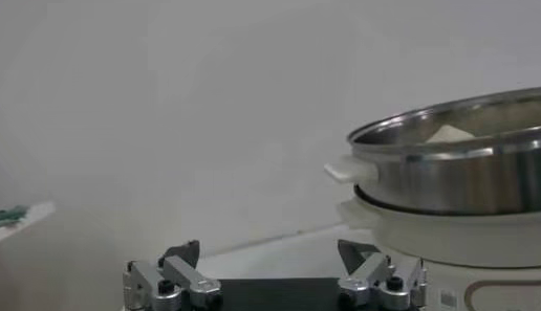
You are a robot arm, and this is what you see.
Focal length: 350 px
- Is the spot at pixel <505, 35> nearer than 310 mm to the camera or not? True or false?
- false
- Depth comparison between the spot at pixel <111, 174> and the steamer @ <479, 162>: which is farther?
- the spot at pixel <111, 174>
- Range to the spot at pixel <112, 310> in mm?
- 771 mm
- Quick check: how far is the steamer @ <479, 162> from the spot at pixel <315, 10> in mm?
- 476 mm
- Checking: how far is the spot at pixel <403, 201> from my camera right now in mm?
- 373 mm
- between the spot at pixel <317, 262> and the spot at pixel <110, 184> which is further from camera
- the spot at pixel <110, 184>
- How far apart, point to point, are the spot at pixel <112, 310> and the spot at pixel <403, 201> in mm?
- 719 mm
